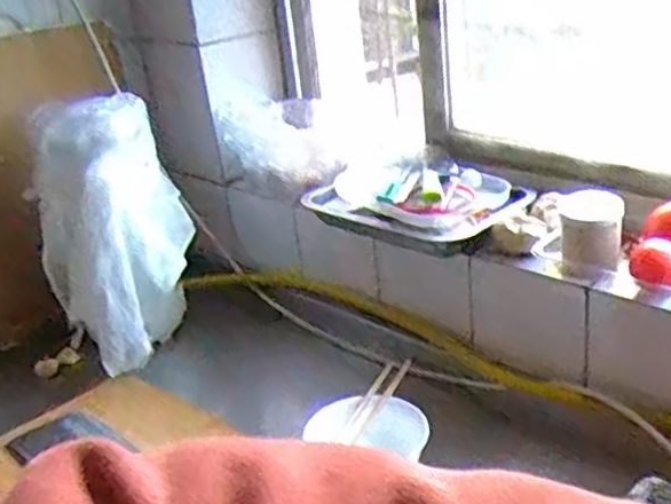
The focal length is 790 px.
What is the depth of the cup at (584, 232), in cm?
80.9
